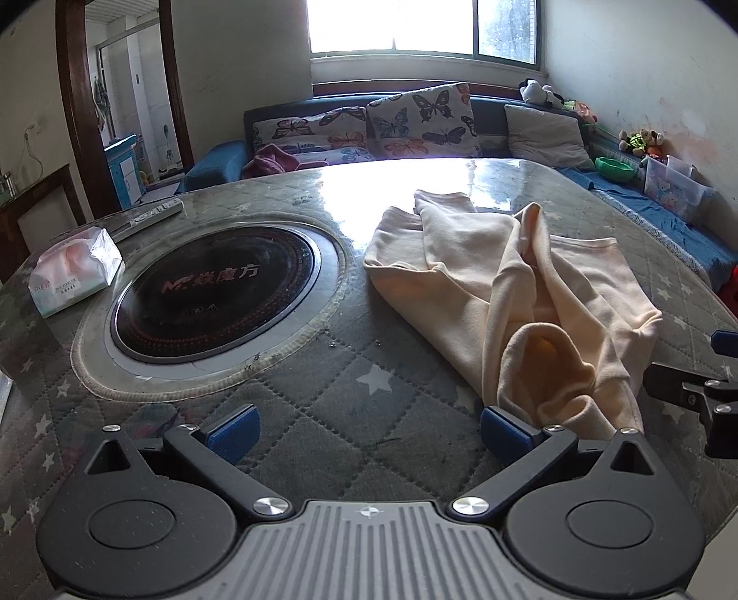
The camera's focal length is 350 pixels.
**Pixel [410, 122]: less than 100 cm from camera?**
no

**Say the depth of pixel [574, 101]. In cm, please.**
181.0 cm

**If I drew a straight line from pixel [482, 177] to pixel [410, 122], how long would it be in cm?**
136.8 cm

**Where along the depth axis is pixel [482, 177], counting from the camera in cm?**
52.2 cm

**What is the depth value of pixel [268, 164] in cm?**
133.1 cm

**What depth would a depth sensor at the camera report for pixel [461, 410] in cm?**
19.7 cm

